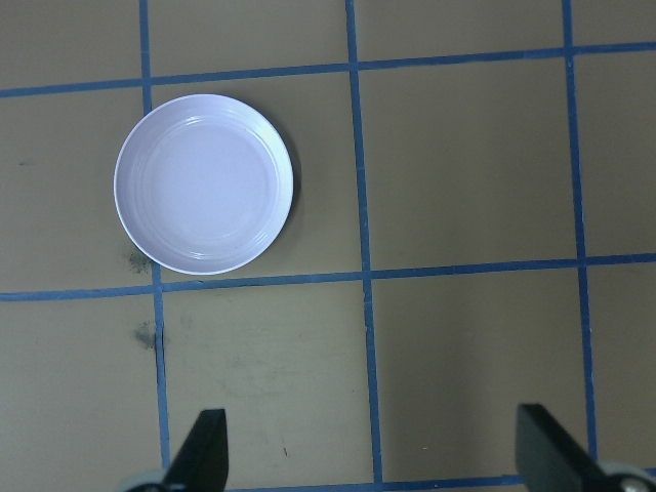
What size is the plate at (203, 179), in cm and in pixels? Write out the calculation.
True span ≈ 19.9 cm
Edge pixels: (203, 94), (203, 274)
Apparent span = 274 - 94 = 180 px
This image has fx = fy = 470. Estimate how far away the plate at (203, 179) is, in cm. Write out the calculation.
Distance from the camera = focal length * true span / apparent span = 470 * 19.9 / 180 = 52.0 cm
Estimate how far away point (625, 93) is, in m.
0.531
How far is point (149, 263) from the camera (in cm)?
54.5
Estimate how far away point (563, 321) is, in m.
0.529
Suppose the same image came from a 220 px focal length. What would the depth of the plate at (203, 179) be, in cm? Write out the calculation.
Distance from the camera = focal length * true span / apparent span = 220 * 19.9 / 180 = 24.3 cm
